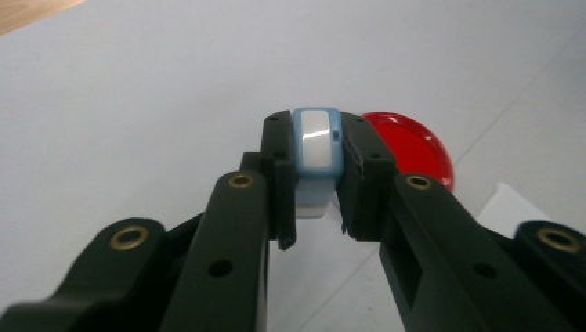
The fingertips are 8 cm off the table.
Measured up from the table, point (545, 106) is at 0 cm.
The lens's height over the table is 17 cm.
